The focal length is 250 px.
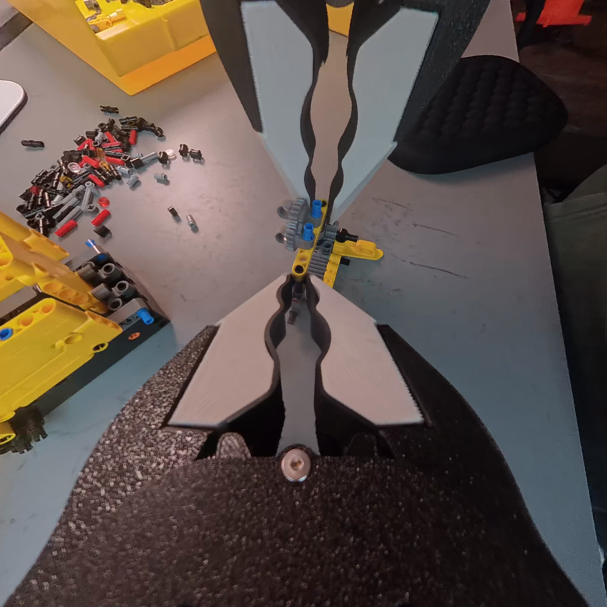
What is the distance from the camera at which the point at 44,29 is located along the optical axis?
11.72 inches

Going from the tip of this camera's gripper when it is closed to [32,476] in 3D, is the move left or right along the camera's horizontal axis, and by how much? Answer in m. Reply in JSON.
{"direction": "left", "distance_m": 0.150}

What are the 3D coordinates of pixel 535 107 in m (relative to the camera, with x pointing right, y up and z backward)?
(0.213, 0.180, -0.233)

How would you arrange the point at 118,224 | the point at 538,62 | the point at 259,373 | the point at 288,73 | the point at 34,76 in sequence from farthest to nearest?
the point at 538,62, the point at 34,76, the point at 118,224, the point at 288,73, the point at 259,373

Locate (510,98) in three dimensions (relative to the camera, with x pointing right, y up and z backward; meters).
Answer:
(0.193, 0.190, -0.237)

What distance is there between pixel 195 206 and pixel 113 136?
11.8 cm

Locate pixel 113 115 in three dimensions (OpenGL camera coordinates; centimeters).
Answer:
(-18.9, 18.7, -25.4)

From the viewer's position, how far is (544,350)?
0.171 metres

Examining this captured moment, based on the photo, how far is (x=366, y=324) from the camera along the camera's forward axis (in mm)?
97

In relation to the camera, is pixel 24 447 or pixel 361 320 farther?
pixel 24 447

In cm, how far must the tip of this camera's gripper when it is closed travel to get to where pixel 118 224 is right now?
16.6

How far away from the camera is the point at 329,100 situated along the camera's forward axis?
0.872ft

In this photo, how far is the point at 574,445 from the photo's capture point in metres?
0.150

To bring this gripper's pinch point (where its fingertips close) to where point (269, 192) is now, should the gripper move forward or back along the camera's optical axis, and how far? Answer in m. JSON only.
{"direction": "forward", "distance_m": 0.067}

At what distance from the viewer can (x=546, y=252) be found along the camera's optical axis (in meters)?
0.199

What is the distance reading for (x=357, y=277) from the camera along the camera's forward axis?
7.51 inches

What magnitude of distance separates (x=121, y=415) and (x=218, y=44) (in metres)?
0.128

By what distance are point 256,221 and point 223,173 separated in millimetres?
62

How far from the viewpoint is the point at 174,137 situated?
9.55 inches

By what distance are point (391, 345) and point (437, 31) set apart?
0.107 metres

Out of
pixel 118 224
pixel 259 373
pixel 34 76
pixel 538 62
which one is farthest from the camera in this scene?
pixel 538 62

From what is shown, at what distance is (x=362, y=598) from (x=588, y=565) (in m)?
0.189

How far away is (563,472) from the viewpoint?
14.5 cm

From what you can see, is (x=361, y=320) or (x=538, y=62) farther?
(x=538, y=62)

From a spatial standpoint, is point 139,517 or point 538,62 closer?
point 139,517

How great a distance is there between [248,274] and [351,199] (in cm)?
8.9

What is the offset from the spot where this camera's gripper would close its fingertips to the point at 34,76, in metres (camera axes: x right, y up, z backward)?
(-0.289, 0.229, -0.121)
